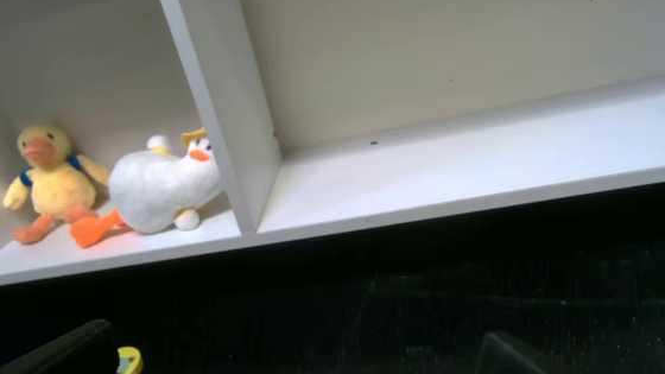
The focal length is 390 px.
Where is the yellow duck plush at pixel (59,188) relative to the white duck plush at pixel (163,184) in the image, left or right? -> left
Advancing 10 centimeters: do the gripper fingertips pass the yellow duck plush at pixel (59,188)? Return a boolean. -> false
